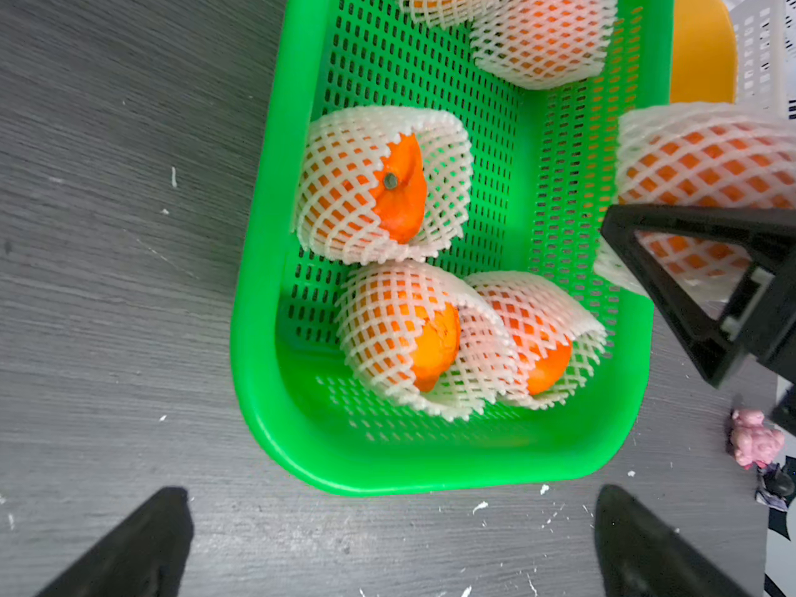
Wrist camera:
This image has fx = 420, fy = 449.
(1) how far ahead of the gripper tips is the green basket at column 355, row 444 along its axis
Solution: 2.5 in
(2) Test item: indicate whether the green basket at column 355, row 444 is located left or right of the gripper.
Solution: Left
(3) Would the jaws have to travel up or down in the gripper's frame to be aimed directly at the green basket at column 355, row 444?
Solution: Down
